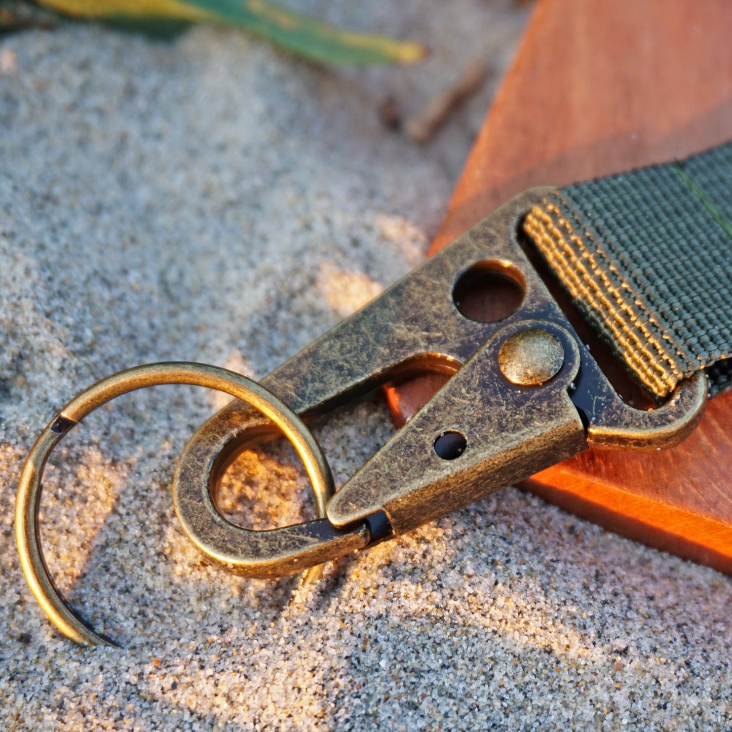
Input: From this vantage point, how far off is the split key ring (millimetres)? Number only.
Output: 119
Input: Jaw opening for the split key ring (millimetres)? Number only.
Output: 34
